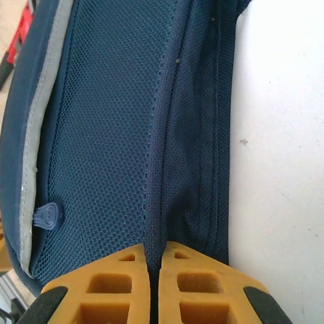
**Question:** What's the camera depth reading for pixel column 106, row 155? (in centimetres)
**Answer:** The camera is 11.0 centimetres from pixel column 106, row 155.

**Question:** For this image, determine the depth of pixel column 176, row 289. (in centimetres)
**Answer:** Roughly 6.3 centimetres from the viewpoint.

**Question:** Quick check: how far is pixel column 106, row 155 from pixel column 130, row 57? (in centimetres)
**Answer:** Somewhere around 4.2 centimetres.

**Question:** What is the depth value of pixel column 213, row 53? (in centimetres)
**Answer:** The depth is 10.7 centimetres.

**Question:** What's the distance from my viewpoint to pixel column 201, row 240? (in centimetres)
**Answer:** Maybe 10.2 centimetres.

**Question:** I need to know which of pixel column 50, row 284 and pixel column 177, row 123 is farther from the camera.
**Answer:** Probably pixel column 177, row 123.

**Question:** Can you tell how far pixel column 130, row 57 is from the camera? (in centimetres)
**Answer:** Its depth is about 11.0 centimetres.

